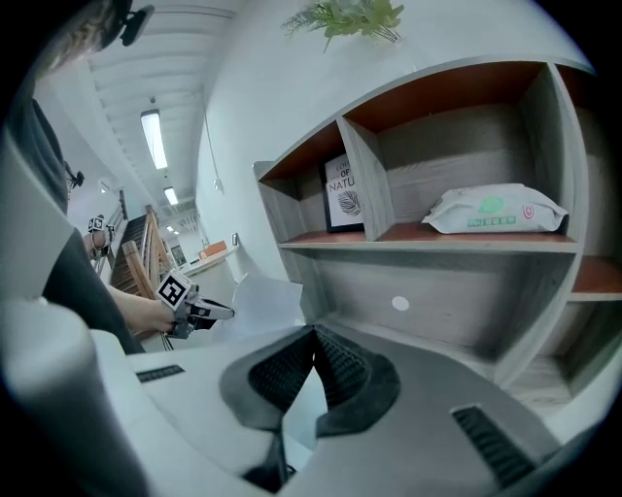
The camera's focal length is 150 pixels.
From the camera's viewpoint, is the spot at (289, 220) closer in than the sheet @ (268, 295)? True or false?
false
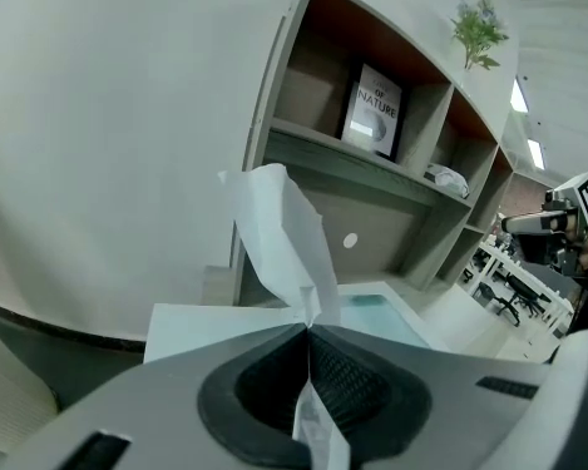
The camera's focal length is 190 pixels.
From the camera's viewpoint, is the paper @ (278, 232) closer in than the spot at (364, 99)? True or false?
true
